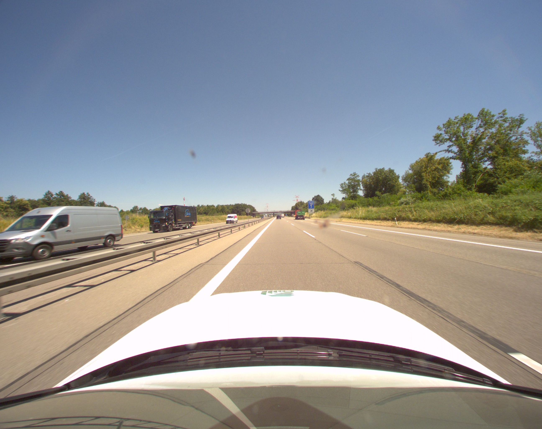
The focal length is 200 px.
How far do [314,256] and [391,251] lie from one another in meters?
3.22

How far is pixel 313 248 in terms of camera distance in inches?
357

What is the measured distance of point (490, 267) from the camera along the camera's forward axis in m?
5.58

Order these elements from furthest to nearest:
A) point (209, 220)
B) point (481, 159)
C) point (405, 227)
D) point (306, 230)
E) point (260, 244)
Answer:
point (209, 220) > point (481, 159) > point (405, 227) > point (306, 230) > point (260, 244)

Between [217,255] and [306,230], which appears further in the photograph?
[306,230]

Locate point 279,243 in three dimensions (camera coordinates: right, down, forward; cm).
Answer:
(25, 162, 1097)

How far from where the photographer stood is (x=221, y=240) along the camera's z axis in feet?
42.2

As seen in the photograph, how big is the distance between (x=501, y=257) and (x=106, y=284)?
11840 millimetres

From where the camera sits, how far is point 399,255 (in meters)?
7.43

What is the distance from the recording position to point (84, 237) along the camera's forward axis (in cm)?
1176

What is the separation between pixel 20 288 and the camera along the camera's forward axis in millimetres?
3176

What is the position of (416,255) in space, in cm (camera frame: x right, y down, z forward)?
(506, 150, 725)

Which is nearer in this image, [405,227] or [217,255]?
[217,255]

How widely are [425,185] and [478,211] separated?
39.1 meters

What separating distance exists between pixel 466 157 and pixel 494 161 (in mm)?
4919

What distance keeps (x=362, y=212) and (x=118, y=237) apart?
38822 millimetres

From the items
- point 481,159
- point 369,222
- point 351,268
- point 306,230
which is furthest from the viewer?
point 481,159

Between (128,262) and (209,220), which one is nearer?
(128,262)

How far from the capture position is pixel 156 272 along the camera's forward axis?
568cm

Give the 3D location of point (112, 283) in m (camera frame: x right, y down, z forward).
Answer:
(-3.86, 1.64, 4.82)

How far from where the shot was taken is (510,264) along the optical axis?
5868 mm

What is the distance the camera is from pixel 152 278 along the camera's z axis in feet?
16.7

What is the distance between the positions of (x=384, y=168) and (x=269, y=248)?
77060mm
